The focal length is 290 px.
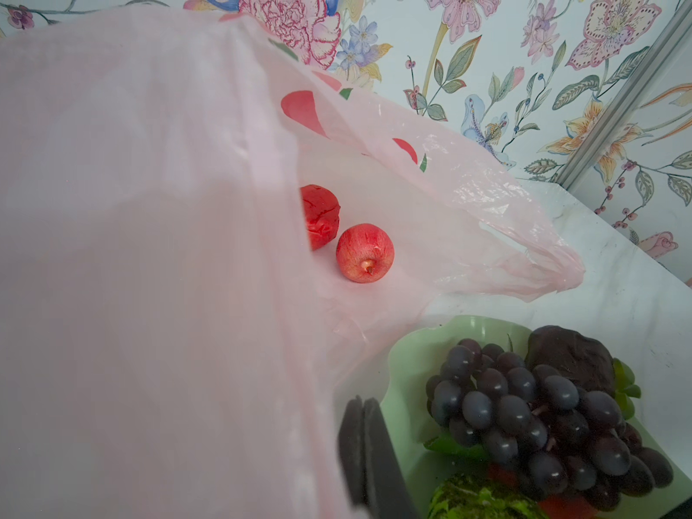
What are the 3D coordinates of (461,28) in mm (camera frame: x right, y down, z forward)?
(208, -385, 498)

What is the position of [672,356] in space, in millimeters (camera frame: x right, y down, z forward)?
(430, 120, 359)

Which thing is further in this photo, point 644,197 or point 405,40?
point 644,197

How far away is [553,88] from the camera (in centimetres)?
60.4

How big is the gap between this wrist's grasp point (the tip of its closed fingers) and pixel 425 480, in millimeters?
138

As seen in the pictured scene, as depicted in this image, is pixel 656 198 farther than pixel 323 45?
Yes

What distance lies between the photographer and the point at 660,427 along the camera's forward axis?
28.0cm

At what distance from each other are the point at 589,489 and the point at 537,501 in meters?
0.029

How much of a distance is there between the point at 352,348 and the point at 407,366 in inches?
2.69

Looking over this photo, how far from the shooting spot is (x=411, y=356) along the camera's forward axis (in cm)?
21.5

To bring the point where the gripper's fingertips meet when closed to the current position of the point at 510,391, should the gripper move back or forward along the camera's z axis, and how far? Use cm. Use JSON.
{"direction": "forward", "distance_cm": 7.8}

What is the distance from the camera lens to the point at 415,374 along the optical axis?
21.3 centimetres

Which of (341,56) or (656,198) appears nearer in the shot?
(341,56)

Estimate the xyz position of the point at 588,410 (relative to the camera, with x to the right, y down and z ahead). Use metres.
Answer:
(0.138, 0.080, 0.159)

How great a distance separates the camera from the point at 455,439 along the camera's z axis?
18.1 cm

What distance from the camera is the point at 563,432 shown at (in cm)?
15.7

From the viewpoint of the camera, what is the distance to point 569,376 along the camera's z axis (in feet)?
0.611

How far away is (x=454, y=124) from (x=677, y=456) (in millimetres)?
579

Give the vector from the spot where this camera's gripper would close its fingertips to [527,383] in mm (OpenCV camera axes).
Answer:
(104, 21, 75)

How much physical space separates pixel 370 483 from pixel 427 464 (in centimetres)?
16.5

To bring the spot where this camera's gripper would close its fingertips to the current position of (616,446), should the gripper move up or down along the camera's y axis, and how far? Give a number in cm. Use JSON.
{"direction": "down", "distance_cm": 4.3}

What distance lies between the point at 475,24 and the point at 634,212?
1.777 ft

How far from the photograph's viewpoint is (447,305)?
1.092ft

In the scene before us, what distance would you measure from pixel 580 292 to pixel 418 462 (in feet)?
1.245

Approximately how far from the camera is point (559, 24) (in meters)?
0.520

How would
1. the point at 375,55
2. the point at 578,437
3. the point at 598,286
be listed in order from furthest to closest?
the point at 375,55, the point at 598,286, the point at 578,437

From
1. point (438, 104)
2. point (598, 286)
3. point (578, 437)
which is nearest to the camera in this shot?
point (578, 437)
